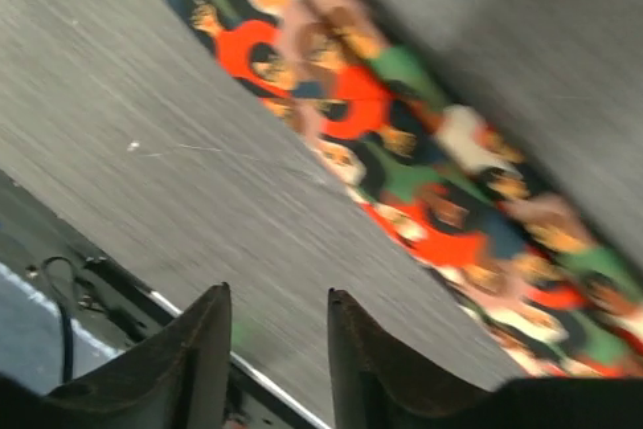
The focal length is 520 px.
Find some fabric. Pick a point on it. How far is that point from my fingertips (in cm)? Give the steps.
Where the fingertips would meet: at (276, 300), depth ~ 14.9 cm
Fabric: at (450, 191), depth ~ 16.2 cm
Ahead = object depth - fingertip depth = 16.2 - 14.9 = 1.3 cm
Right of the fingertips ~ 5.4 cm
Down from the fingertips ~ -3.2 cm
Straight-line distance = sqrt(ahead**2 + right**2 + down**2) = sqrt(1.3**2 + 5.4**2 + (-3.2)**2) = 6.4 cm
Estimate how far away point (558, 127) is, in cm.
14.2
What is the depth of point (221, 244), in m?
0.247
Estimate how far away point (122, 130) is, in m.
0.225
